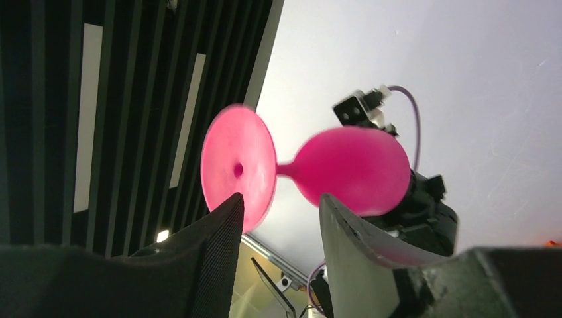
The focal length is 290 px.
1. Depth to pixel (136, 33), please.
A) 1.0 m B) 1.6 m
B
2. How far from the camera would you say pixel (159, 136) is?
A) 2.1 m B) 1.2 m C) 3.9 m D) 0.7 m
A
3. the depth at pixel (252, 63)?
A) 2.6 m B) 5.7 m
A
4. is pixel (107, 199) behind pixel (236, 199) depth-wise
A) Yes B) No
A
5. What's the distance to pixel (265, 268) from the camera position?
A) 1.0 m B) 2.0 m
A
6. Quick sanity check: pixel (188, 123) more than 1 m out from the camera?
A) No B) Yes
B
